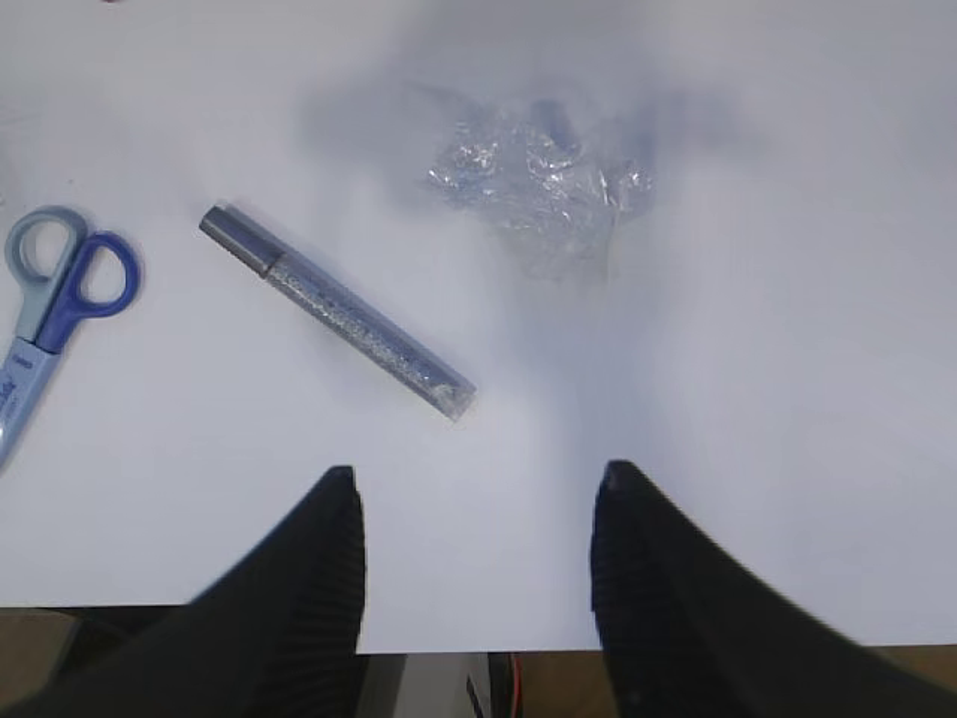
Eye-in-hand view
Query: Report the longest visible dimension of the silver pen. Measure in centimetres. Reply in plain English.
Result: Probably 13.0 centimeters.
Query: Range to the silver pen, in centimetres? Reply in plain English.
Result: I'd estimate 29.6 centimeters.
